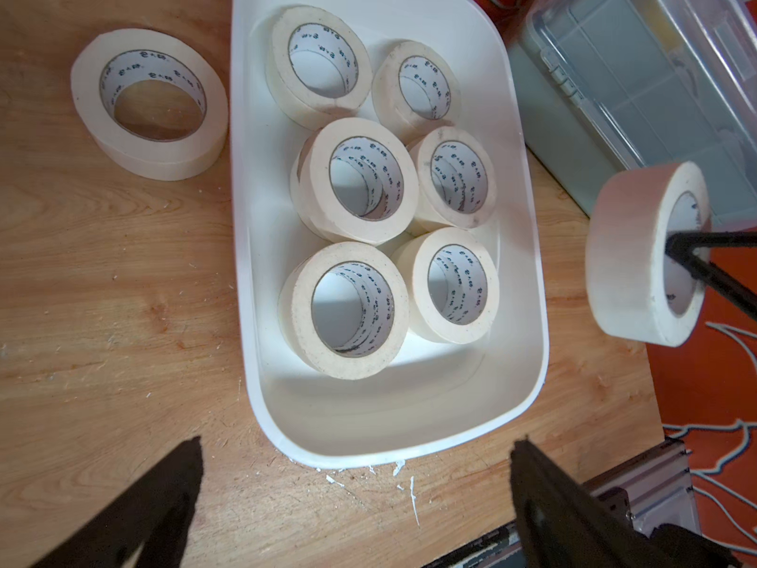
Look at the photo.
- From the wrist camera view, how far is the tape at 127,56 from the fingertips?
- 0.348 m
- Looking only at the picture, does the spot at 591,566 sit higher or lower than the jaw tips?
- lower
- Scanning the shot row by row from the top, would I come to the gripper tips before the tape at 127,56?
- no
